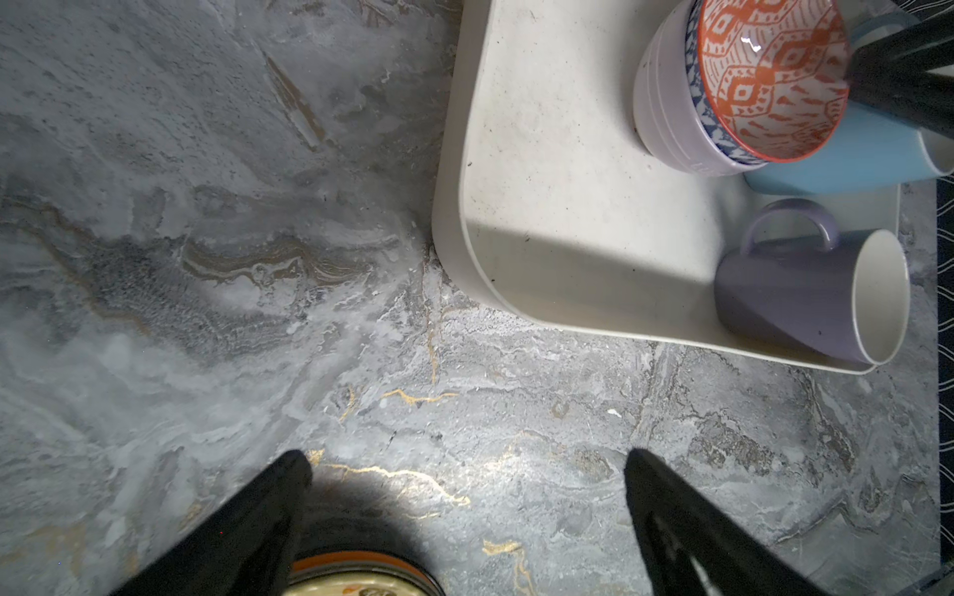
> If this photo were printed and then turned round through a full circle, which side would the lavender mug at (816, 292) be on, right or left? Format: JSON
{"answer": "right"}
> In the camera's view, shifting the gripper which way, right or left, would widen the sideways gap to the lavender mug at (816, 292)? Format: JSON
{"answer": "left"}
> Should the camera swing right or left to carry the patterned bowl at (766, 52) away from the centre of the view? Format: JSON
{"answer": "left"}
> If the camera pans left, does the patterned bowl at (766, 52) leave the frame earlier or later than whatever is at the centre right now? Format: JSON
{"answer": "earlier"}
